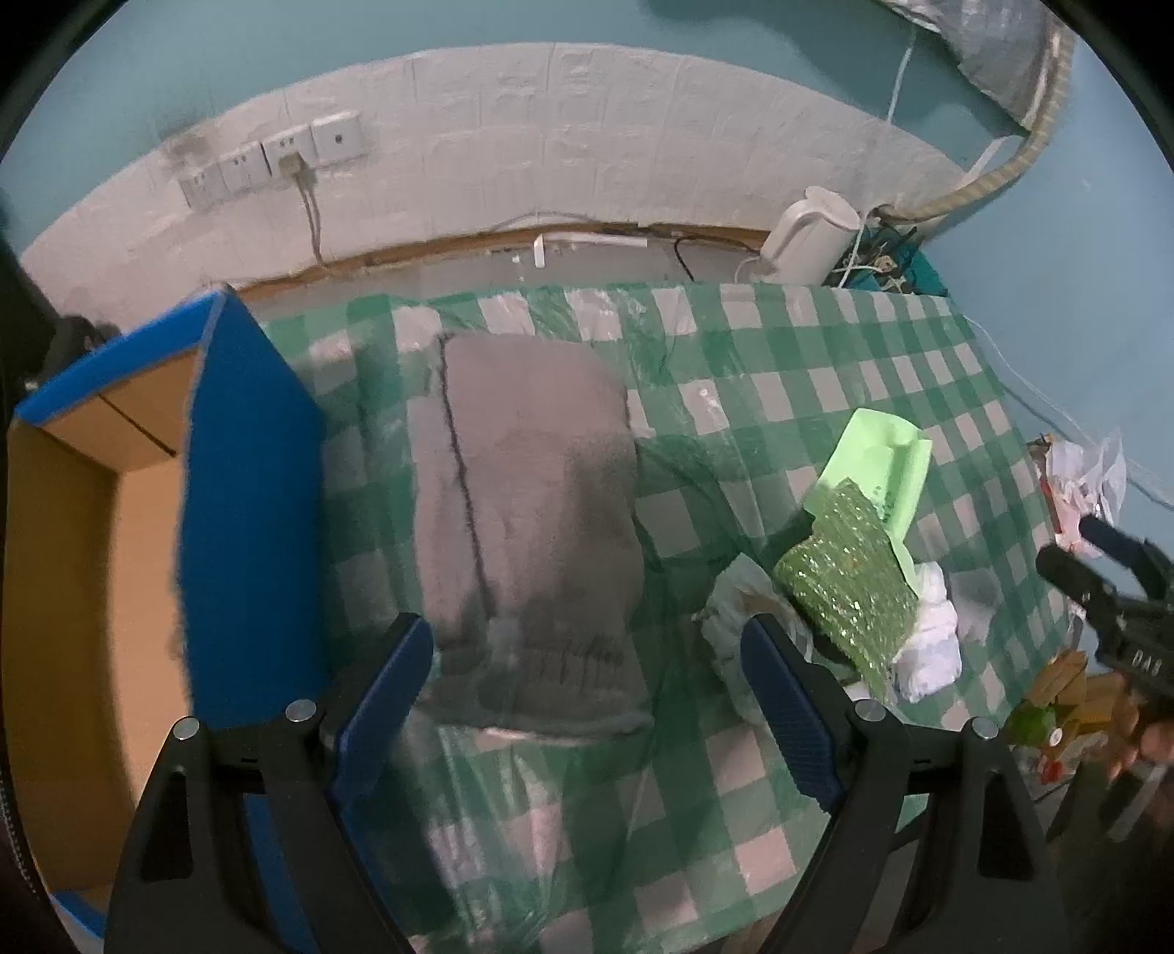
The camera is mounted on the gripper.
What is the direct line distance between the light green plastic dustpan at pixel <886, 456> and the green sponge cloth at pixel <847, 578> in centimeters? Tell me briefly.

Looks like 13.7 cm.

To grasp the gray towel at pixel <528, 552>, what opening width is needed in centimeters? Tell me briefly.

9.5 cm wide.

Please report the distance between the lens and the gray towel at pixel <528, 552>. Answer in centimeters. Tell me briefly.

I'd estimate 16.8 cm.

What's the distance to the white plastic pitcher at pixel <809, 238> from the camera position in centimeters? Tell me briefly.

Estimated at 62.8 cm.

